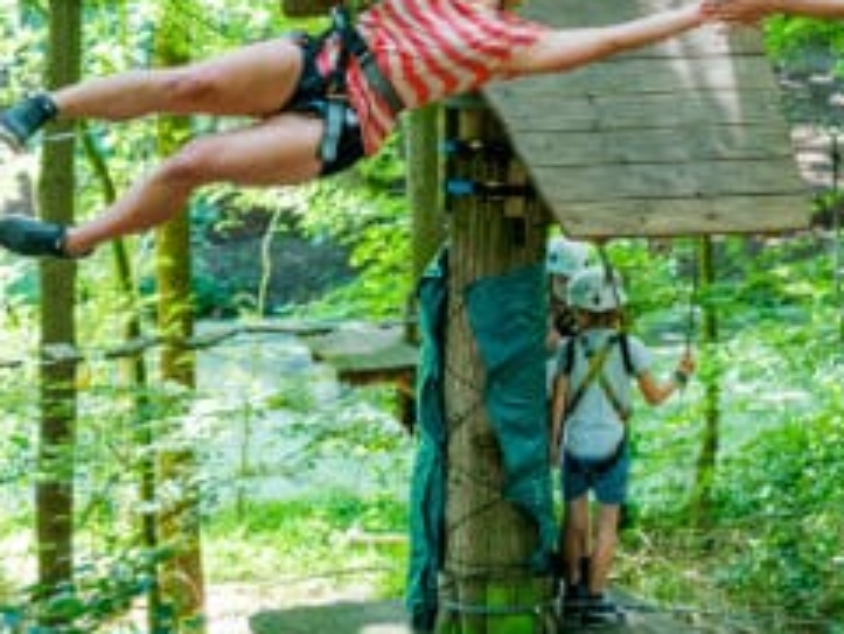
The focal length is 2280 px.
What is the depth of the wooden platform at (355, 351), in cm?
739.1
